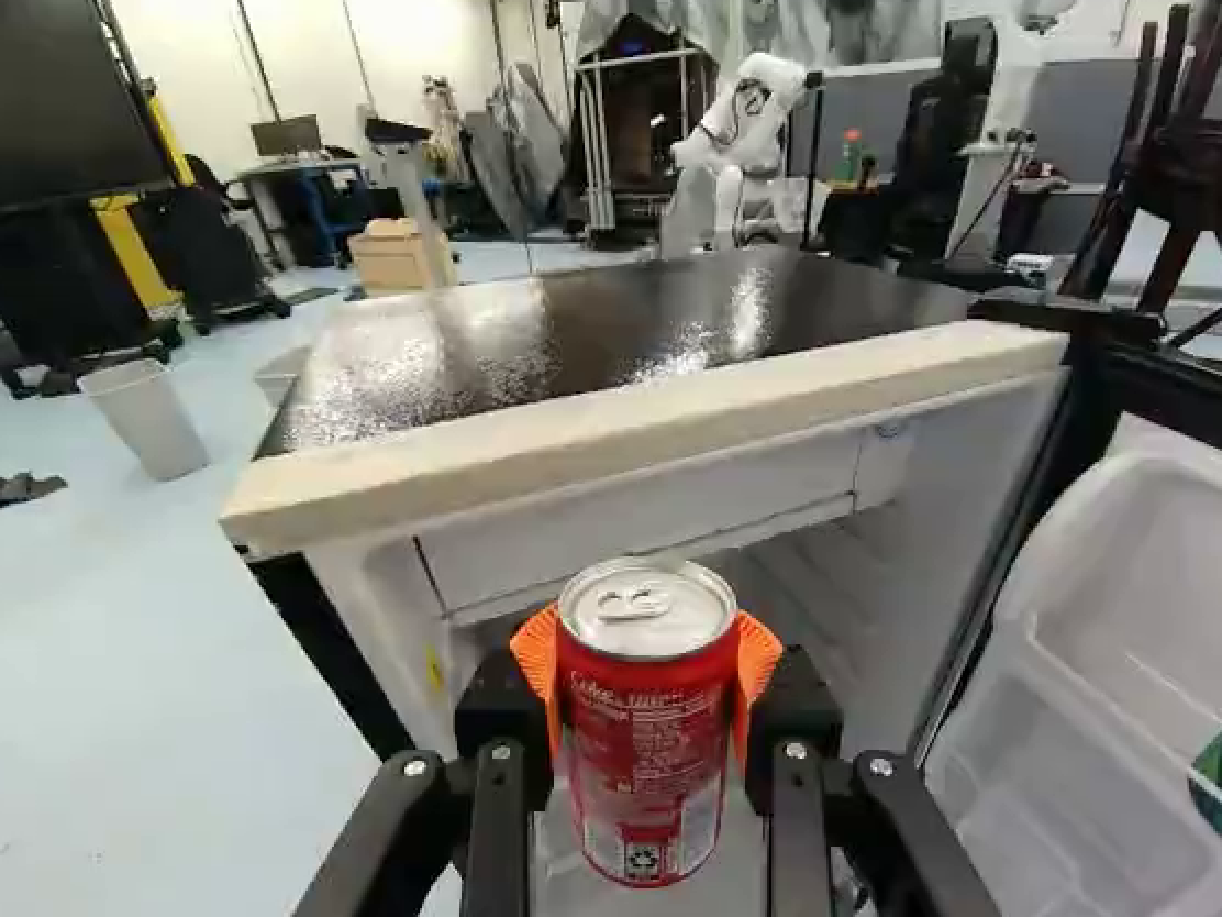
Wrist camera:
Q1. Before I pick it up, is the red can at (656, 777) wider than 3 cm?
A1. yes

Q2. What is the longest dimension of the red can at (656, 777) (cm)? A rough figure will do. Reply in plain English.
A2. The estimate for the length of the red can at (656, 777) is 11 cm.

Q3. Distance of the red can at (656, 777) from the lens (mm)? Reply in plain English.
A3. The estimated depth of the red can at (656, 777) from the camera is 162 mm.

